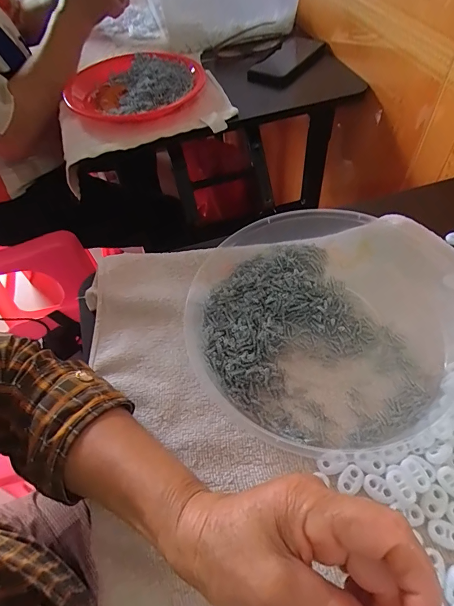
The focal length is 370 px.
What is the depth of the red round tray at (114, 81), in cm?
63.9
